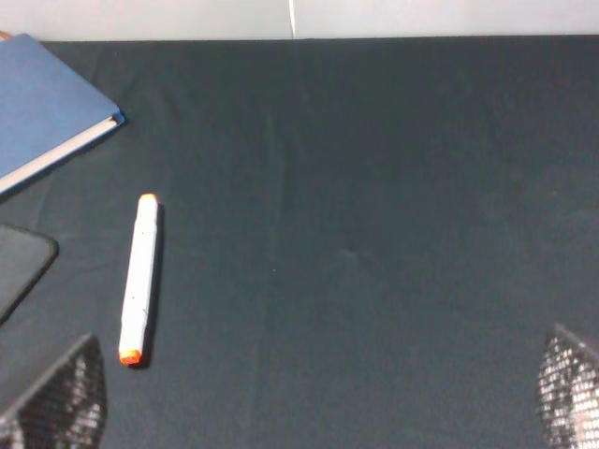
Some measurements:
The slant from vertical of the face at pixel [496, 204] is 90°.
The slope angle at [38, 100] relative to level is 2°.
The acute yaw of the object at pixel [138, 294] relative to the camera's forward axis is 1°.
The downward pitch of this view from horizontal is 49°.
